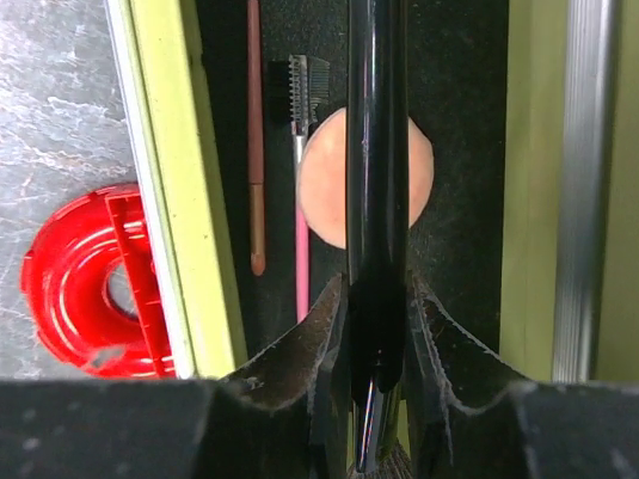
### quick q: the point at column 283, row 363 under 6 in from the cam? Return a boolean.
True

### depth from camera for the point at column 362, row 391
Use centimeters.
12.0

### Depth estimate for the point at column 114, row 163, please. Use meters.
0.222

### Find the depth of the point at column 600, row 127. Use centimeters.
9.8

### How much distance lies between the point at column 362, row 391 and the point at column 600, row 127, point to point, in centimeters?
7.8

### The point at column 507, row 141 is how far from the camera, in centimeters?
22.0

